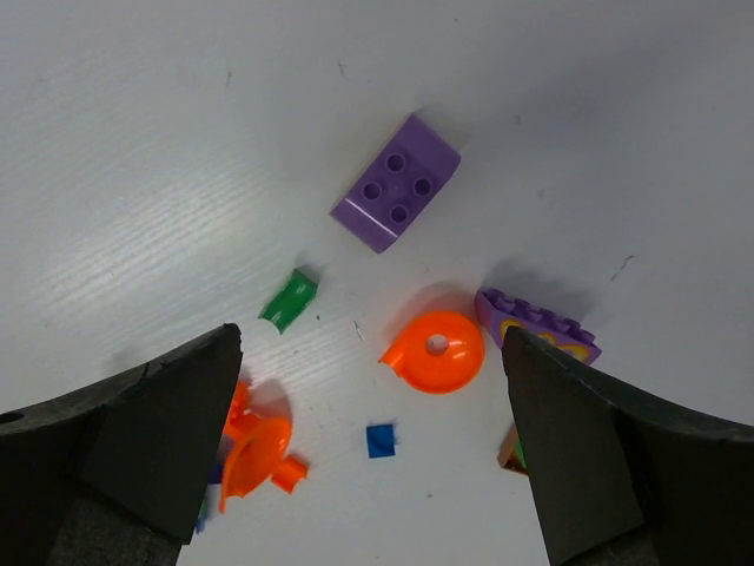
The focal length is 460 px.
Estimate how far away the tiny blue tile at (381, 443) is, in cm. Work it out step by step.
Real size ≈ 1.9 cm
Edges: (379, 424), (383, 457)
Apparent size = √((383 - 379)² + (457 - 424)²) = 33 px
Distance = focal length × real size / apparent size = 460 × 1.9 / 33 = 26.5 cm
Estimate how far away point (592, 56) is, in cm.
22.5
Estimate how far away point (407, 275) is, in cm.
25.0
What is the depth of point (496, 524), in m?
0.30
